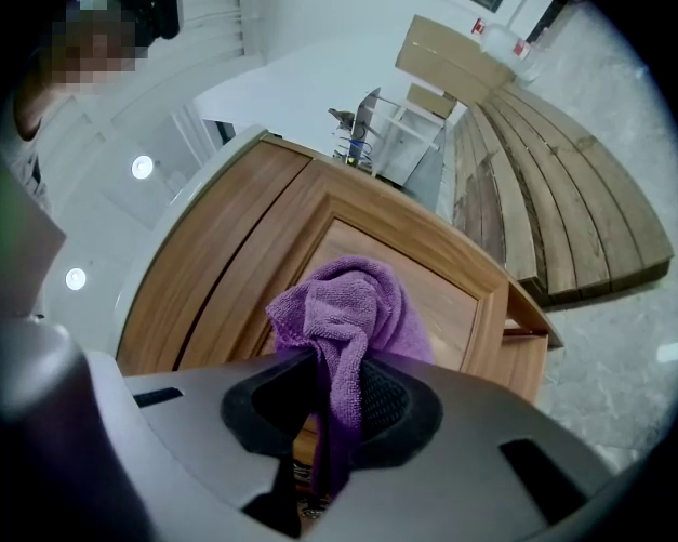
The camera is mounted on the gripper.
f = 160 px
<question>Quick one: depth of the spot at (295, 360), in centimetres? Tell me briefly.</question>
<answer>The estimated depth of the spot at (295, 360) from the camera is 7 cm.</answer>
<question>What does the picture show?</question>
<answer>A gripper holds a purple cloth in front of a wooden cabinet, with wooden planks and cardboard boxes on the right.</answer>
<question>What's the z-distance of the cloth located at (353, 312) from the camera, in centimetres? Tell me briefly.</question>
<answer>The distance between the lens and the cloth located at (353, 312) is 9 cm.</answer>
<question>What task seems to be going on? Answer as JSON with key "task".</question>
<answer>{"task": "wiping a wooden cabinet with a purple cloth"}</answer>
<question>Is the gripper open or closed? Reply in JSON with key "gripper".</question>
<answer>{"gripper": "closed"}</answer>
